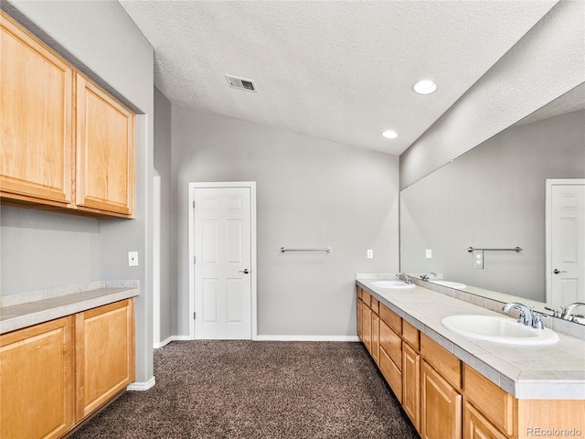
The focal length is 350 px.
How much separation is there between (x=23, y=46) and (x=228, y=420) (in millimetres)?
2526

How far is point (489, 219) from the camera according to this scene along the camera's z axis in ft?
7.57

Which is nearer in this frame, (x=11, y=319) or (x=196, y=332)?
(x=11, y=319)

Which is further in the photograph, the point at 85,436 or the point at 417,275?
the point at 417,275

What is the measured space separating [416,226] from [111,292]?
118 inches

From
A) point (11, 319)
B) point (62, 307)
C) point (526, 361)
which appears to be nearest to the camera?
point (526, 361)

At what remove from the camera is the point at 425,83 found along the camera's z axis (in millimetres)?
2520

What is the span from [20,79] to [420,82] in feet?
7.99

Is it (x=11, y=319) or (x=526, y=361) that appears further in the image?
(x=11, y=319)

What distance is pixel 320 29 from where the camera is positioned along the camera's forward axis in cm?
220

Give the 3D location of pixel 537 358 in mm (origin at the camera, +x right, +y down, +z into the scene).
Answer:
(940, 531, 1341)

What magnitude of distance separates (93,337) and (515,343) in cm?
240

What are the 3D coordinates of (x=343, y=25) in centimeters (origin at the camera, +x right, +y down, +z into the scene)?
(30, -117, 210)

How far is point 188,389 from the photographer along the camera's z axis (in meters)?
2.90

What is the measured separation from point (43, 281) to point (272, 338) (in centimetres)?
267

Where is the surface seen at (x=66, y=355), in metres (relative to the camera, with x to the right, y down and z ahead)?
(-1.31, 0.79, 2.03)

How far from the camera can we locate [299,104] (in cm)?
352

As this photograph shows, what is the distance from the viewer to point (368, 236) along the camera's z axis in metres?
4.38

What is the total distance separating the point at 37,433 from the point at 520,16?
3.19 m

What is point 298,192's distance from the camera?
4410mm

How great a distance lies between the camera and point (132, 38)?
269 centimetres

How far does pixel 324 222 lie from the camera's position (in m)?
4.39

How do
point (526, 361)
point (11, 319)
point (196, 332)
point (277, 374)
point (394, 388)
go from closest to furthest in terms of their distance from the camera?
1. point (526, 361)
2. point (11, 319)
3. point (394, 388)
4. point (277, 374)
5. point (196, 332)
